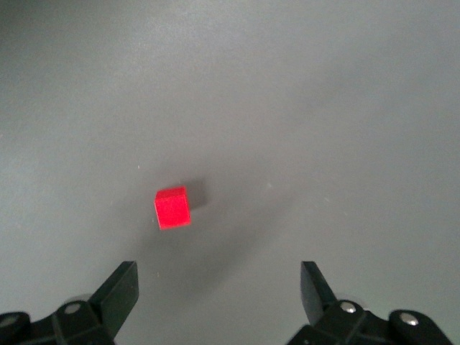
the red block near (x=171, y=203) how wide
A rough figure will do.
35 mm
